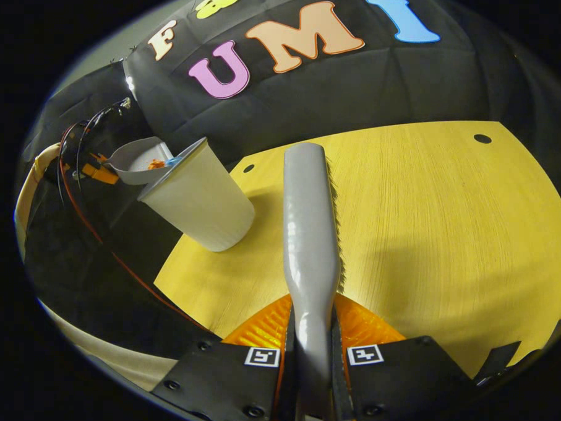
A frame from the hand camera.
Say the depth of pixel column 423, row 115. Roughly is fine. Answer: Roughly 477 mm.
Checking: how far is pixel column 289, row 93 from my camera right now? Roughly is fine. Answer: Estimated at 595 mm.
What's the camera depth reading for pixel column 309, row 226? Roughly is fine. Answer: Estimated at 115 mm.
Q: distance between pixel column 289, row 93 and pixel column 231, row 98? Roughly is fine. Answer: 224 mm
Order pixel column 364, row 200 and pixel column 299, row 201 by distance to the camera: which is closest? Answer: Closer: pixel column 299, row 201
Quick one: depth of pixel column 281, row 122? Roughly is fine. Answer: 701 mm or so.
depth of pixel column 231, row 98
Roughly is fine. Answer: Looks like 651 mm.
